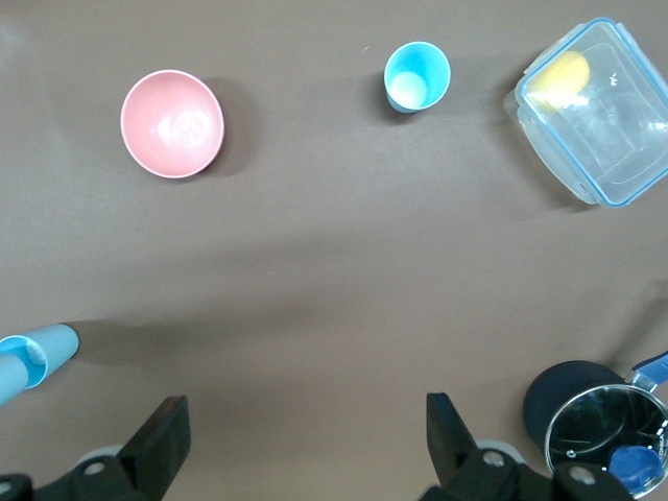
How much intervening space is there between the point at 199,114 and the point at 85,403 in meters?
0.491

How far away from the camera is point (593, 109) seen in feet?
1.616

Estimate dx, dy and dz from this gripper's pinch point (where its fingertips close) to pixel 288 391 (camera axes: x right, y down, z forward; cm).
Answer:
(-6.3, 15.7, 46.0)

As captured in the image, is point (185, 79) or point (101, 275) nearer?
point (185, 79)

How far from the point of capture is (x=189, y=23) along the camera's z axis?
0.545 meters

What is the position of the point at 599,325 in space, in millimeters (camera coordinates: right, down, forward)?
(387, 107, 589)

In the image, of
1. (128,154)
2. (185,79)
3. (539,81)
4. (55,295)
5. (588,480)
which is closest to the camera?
(588,480)

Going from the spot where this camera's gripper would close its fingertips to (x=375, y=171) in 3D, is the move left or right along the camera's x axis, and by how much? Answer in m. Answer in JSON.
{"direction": "right", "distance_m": 0.065}

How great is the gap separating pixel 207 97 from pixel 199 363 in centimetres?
39.0

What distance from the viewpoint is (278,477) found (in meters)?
0.649

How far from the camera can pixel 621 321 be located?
58.7 cm

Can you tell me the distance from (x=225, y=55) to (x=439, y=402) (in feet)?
1.819

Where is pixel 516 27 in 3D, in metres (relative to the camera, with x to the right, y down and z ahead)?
(0.238, -0.297, 0.530)

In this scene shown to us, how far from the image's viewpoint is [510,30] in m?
0.531

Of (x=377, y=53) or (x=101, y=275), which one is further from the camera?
(x=101, y=275)

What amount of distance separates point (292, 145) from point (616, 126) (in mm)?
413

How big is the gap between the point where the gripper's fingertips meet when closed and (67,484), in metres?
0.086

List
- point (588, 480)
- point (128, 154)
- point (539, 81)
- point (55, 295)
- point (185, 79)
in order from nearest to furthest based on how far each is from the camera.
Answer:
point (588, 480), point (539, 81), point (185, 79), point (128, 154), point (55, 295)

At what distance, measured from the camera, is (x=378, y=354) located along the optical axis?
0.609 metres

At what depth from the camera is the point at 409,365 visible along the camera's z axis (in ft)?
2.001

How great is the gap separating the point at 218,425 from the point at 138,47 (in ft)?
1.872

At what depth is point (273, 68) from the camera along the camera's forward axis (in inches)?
21.64

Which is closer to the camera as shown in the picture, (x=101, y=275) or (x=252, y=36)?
(x=252, y=36)

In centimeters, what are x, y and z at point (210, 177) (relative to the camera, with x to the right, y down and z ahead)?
(-18.0, -10.6, 57.7)

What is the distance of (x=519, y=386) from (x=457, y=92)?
1.447 ft

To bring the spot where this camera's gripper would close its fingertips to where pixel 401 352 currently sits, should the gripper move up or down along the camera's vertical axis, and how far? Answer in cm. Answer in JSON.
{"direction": "down", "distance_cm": 9.1}

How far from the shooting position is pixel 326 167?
1.865 feet
